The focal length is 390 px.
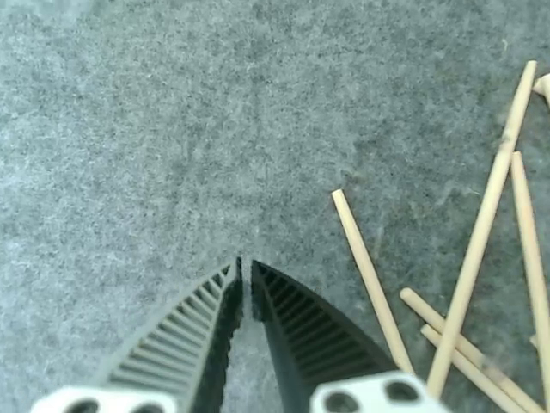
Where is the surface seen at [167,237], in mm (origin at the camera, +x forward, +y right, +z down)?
(162, -44, 13)

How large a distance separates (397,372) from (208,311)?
4.8 cm

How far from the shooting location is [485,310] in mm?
162

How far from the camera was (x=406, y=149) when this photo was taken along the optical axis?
6.52 inches

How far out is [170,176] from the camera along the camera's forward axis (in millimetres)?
164

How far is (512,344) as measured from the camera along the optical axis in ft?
0.528

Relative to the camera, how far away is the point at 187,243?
0.532 ft

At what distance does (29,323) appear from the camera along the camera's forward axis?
16.0cm

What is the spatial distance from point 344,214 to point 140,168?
0.288ft

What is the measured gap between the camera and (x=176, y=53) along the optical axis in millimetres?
167

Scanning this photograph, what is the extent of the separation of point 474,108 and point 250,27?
103mm

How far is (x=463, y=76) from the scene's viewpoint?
0.168m

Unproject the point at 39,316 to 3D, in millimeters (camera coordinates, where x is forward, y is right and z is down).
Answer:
(160, -96, 44)

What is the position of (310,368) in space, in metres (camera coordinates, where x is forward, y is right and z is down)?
(0.084, 0.008, 0.035)

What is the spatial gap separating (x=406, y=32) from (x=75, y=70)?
0.144 metres

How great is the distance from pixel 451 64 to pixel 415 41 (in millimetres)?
19

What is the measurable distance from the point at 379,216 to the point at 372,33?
7.9 centimetres

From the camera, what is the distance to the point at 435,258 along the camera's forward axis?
16.3 centimetres
